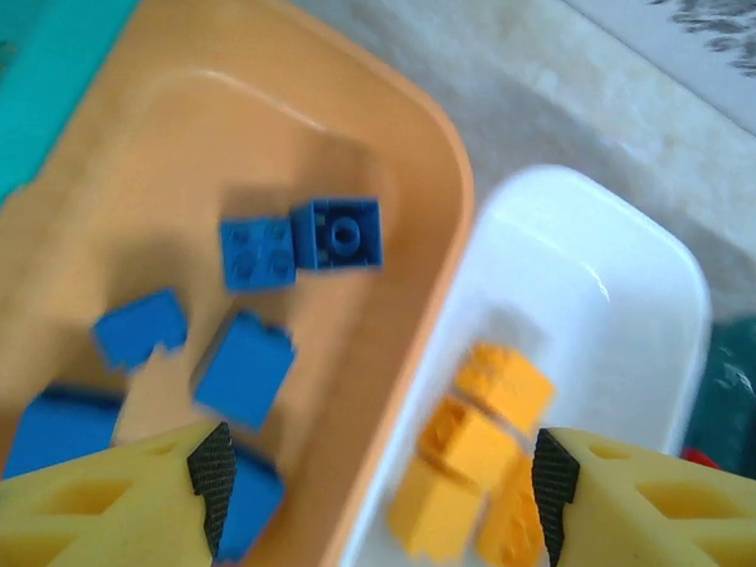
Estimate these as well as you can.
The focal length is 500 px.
Operator: how much further does the gripper need to advance to be level with the white tray at pixel column 666, row 252
Report lengths in mm.
Robot: The forward distance from the fingertips along the tool axis to the white tray at pixel column 666, row 252 is 189 mm.
Operator: how much further does the gripper need to advance to be level with the orange tray at pixel column 452, row 177
Report lengths in mm.
Robot: The forward distance from the fingertips along the tool axis to the orange tray at pixel column 452, row 177 is 146 mm.
Operator: how much further does the gripper need to advance to be level with the blue bricks at pixel column 243, row 365
Report lengths in mm.
Robot: The forward distance from the fingertips along the tool axis to the blue bricks at pixel column 243, row 365 is 101 mm.
Operator: how much further does the gripper need to advance to be level with the dark teal tray at pixel column 747, row 379
Report lengths in mm.
Robot: The forward distance from the fingertips along the tool axis to the dark teal tray at pixel column 747, row 379 is 229 mm.
Operator: Please report the up or down distance, in the wrist camera image, between the gripper's pointing line and the orange tray at pixel column 452, row 177. Report lengths in mm.
Robot: In gripper coordinates, the vertical delta from the gripper's pointing axis to the orange tray at pixel column 452, row 177 is 12 mm up.
Operator: What direction, left or right, puts the gripper in line with the white tray at pixel column 666, row 252?
Robot: With the gripper as reference, the white tray at pixel column 666, row 252 sits to the right.
Operator: Horizontal alignment with the dark teal tray at pixel column 747, row 379 requires moving which way, left or right?
Robot: To reach the dark teal tray at pixel column 747, row 379, the hand has to go right.
